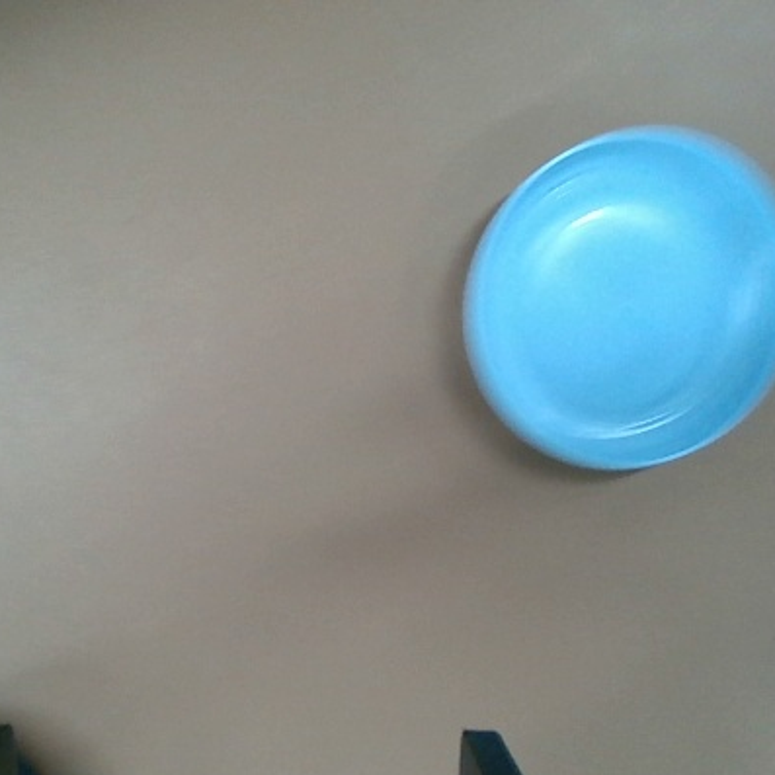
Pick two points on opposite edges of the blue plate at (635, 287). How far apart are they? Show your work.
True size ≈ 19.8 cm
Edge pixels: (547, 166), (724, 433)
Size in pixels = sqrt((724 - 547)^2 + (433 - 166)^2) = 320 px
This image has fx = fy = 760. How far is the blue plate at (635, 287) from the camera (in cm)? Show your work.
Depth = focal length * true size / size in pixels = 760 * 19.8 / 320 = 47.0 cm
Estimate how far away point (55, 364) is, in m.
0.48
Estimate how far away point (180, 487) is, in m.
0.50
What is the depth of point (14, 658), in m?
0.52
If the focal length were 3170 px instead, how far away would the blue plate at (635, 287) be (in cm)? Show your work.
Depth = focal length * true size / size in pixels = 3170 * 19.8 / 320 = 196.1 cm
